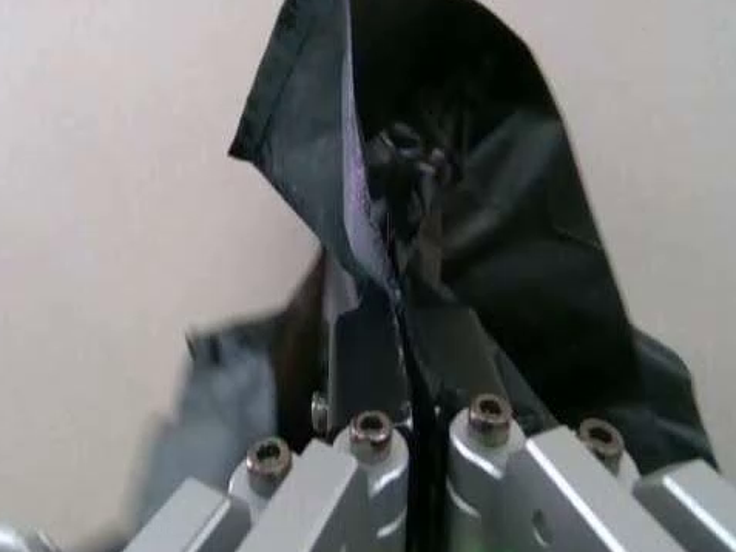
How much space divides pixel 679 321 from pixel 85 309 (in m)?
0.449

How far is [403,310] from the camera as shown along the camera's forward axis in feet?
0.387

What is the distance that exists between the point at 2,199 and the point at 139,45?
197 millimetres

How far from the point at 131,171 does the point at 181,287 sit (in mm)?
82

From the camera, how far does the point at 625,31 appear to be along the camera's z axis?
27.8 cm

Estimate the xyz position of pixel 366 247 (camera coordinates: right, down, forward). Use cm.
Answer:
(-0.1, -0.5, 12.6)

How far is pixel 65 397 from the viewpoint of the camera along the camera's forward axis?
17.81 inches

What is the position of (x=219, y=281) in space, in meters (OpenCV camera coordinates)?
(-0.116, 0.003, 0.382)

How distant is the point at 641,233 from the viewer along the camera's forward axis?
287 millimetres

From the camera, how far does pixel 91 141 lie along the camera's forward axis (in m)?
0.406

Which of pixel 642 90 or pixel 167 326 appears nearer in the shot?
pixel 642 90

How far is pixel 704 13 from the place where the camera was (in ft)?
0.873

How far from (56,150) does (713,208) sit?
481 millimetres

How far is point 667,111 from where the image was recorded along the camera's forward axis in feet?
0.906

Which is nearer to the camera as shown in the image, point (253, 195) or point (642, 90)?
point (642, 90)

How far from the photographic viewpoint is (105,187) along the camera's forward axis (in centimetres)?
40.7

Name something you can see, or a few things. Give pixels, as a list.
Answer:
- garbage bag (469, 247)
